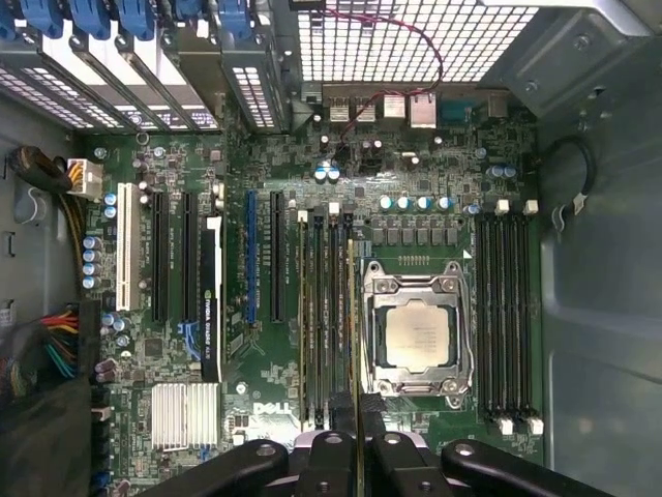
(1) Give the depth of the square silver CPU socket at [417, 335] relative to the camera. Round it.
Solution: 28 centimeters
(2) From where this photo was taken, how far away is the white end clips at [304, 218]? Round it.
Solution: 27 centimeters
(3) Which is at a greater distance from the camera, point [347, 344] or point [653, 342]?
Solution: point [347, 344]
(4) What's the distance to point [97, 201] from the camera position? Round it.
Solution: 28 centimeters
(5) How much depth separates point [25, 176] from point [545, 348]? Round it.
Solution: 6 centimeters
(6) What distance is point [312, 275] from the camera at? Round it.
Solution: 29 centimeters
